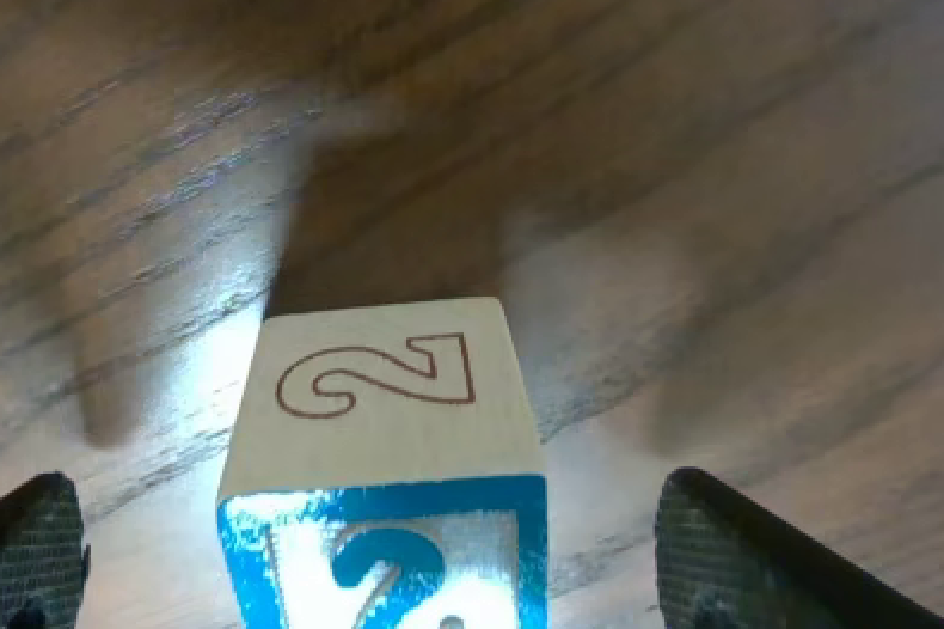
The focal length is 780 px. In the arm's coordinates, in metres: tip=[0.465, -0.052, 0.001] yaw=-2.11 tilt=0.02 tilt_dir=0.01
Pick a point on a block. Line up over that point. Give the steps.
Block: pixel (383, 481)
Spot straight below the gripper: (357, 532)
Error right in the picture ≈ 0.003 m
Error up in the picture ≈ 0.024 m
Picture right, in the arm's axes = (cos(yaw), sin(yaw)) = (cos(-2.11), sin(-2.11)) = (-0.513, -0.858)
Picture up, in the arm's axes = (-sin(yaw), cos(yaw)) = (0.858, -0.513)
Move = error right × picture right + error up × picture up = 0.003 × (-0.513, -0.858) + 0.024 × (0.858, -0.513) = (0.019, -0.015) m
New position = tip + move = (0.465, -0.052) + (0.019, -0.015) = (0.484, -0.067) m
Length of the move = √(0.019² + (-0.015)²) = 0.024 m
Lined up before moving (within 0.02 m)? 0.024 ≥ 0.02, so no
